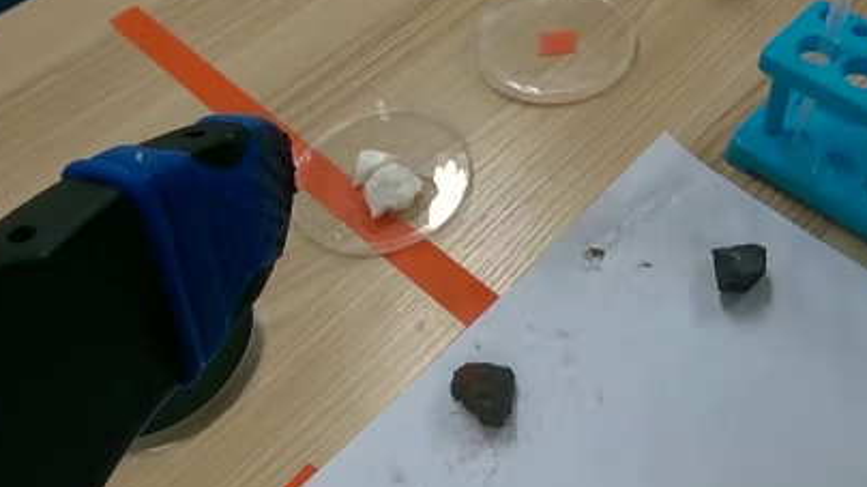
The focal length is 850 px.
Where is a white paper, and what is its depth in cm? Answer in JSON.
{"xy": [777, 470], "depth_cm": 31.7}
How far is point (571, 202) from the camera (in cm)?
40.5
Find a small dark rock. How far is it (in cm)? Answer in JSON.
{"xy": [481, 387], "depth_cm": 32.8}
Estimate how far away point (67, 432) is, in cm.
7.6
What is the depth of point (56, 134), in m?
0.454
